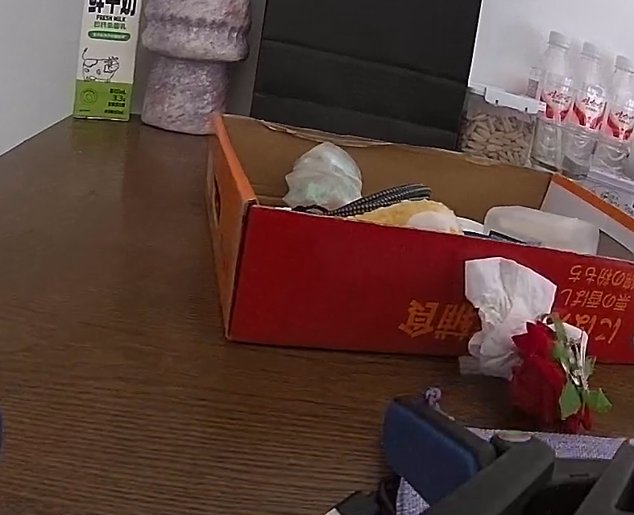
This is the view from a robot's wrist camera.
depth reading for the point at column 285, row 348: 30 cm
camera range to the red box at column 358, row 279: 29 cm
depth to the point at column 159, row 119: 71 cm
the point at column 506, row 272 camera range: 29 cm
